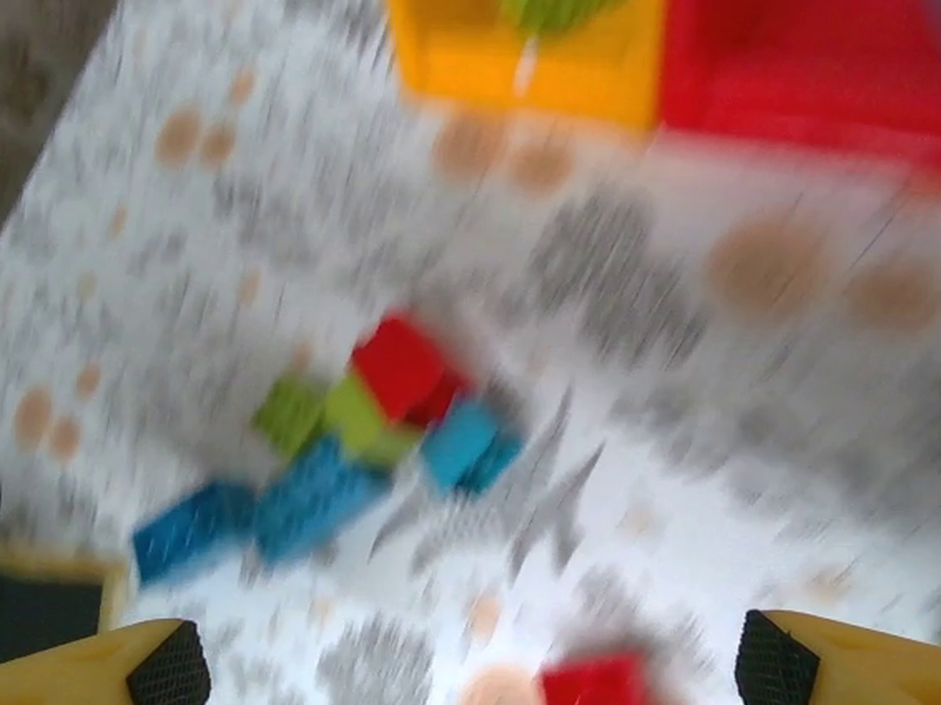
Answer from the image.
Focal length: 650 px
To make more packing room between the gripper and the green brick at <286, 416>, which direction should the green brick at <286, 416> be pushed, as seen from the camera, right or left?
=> left
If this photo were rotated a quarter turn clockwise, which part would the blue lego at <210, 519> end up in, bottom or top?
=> top
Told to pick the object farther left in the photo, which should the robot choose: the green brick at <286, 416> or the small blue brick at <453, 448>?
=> the green brick
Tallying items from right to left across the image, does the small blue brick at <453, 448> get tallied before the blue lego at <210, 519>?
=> yes
